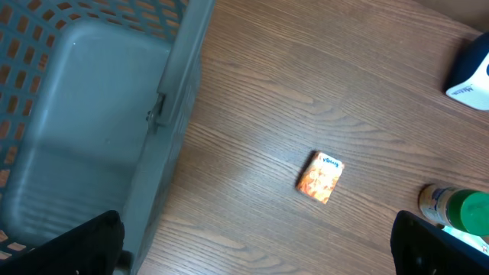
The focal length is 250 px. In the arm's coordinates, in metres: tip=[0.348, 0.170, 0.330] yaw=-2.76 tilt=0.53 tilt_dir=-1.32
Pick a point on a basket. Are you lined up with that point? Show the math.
Basket: at (95, 114)
Spot straight below the gripper: (230, 170)
Offset right in the image: about -0.221 m
Offset up in the image: about 0.091 m
Image right, in the arm's axes = (cos(yaw), sin(yaw)) = (cos(-2.76), sin(-2.76)) = (-0.928, -0.372)
Image up, in the arm's axes = (-sin(yaw), cos(yaw)) = (0.372, -0.928)
Move = offset right * image right + offset up * image up = -0.221 * (-0.928, -0.372) + 0.091 * (0.372, -0.928) = (0.239, -0.002) m
New position = tip + move = (0.348, 0.170) + (0.239, -0.002) = (0.587, 0.168) m
Length of the move = sqrt(0.239^2 + (-0.002)^2) = 0.239 m
Lined up (within 0.02 m)? 0.239 >= 0.02, so no
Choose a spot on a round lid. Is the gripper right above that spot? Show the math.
Round lid: at (469, 201)
Spot straight below the gripper: (230, 170)
Offset right in the image: about 0.353 m
Offset up in the image: about -0.039 m
Image right, in the arm's axes = (cos(yaw), sin(yaw)) = (cos(-2.76), sin(-2.76)) = (-0.928, -0.372)
Image up, in the arm's axes = (-sin(yaw), cos(yaw)) = (0.372, -0.928)
Move = offset right * image right + offset up * image up = 0.353 * (-0.928, -0.372) + (-0.039) * (0.372, -0.928) = (-0.342, -0.095) m
New position = tip + move = (0.348, 0.170) + (-0.342, -0.095) = (0.006, 0.075) m
Length of the move = sqrt((-0.342)^2 + (-0.095)^2) = 0.355 m
Lined up (within 0.02 m)? 0.355 >= 0.02, so no
